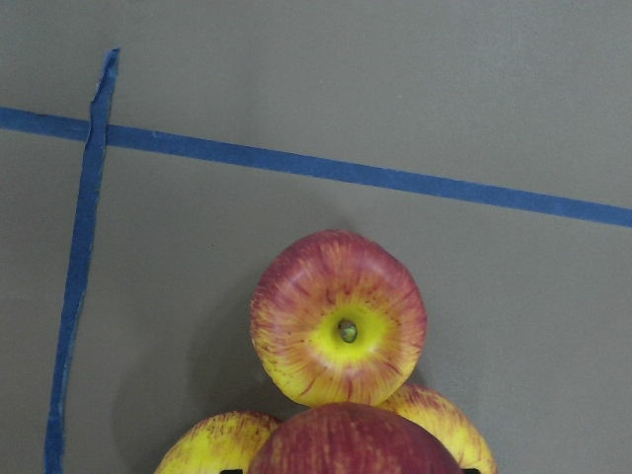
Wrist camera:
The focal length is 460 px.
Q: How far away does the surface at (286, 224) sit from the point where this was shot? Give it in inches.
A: about 8.6 in
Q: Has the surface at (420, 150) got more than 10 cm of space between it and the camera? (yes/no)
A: yes
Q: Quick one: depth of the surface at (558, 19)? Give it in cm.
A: about 22.4 cm
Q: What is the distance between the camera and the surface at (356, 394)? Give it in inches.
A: about 6.4 in
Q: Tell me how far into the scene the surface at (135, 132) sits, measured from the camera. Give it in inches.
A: about 8.3 in
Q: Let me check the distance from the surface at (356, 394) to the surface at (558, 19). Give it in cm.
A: about 20.4 cm
